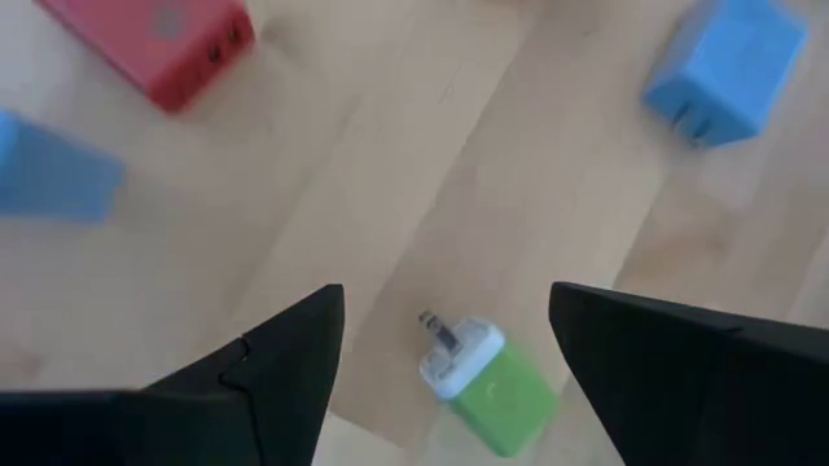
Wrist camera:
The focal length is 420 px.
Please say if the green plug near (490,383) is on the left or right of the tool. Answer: Right.
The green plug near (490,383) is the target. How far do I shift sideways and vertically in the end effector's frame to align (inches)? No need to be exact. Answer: 1 in to the right, 2 in down.
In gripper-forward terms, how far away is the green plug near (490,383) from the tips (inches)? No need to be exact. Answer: 1 in.
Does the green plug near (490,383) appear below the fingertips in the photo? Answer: Yes.
